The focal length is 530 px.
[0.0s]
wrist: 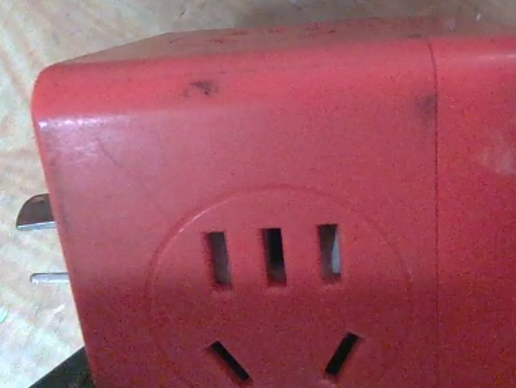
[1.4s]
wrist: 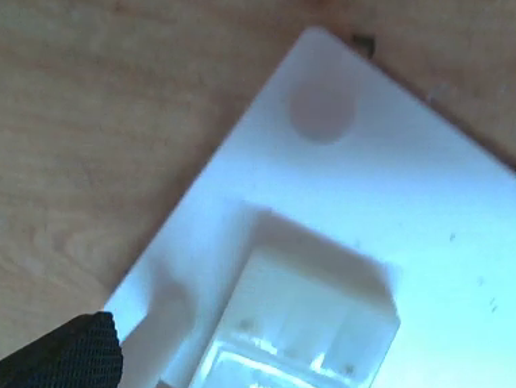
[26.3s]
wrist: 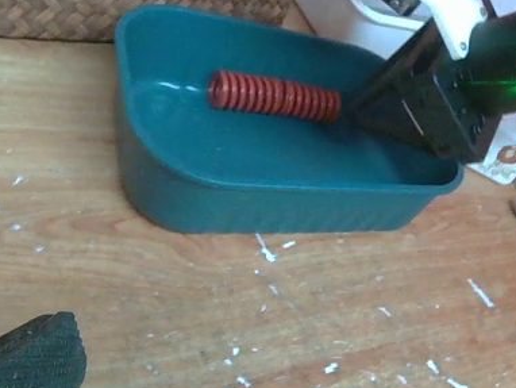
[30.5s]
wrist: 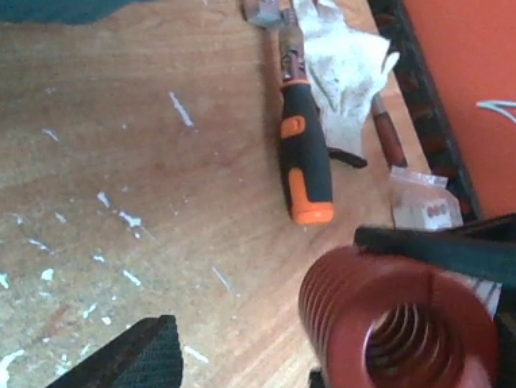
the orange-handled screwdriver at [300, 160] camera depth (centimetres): 41.3
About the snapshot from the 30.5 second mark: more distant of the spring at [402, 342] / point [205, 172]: point [205, 172]
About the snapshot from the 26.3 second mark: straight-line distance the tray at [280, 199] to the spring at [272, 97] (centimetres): 13.1
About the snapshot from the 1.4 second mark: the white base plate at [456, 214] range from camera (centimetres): 15.9
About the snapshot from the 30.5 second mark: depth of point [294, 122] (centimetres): 42.0
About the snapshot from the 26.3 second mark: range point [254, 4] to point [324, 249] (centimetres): 21.6
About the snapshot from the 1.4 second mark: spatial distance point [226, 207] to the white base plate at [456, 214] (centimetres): 7.2
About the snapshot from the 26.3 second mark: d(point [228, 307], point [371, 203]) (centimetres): 11.1
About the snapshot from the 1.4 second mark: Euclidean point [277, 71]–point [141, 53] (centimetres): 5.0
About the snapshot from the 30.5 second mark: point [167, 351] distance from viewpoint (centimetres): 9.5
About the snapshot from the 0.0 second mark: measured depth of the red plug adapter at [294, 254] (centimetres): 6.3
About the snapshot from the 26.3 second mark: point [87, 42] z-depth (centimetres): 41.2
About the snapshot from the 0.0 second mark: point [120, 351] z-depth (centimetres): 7.0
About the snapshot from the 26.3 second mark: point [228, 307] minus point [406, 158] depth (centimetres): -11.9
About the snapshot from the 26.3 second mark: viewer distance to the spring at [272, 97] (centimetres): 41.2
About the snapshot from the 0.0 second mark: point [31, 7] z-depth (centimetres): 13.1
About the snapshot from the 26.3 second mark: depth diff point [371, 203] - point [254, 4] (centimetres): -9.8
